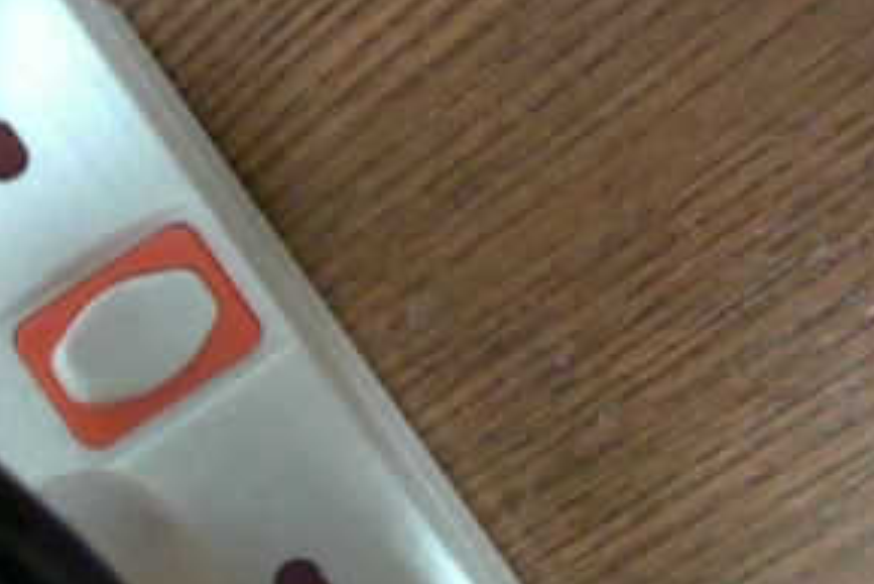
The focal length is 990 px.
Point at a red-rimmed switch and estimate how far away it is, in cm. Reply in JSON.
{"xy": [146, 328], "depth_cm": 10.0}
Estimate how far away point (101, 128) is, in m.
0.102
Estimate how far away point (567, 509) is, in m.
0.120
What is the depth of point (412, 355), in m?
0.121
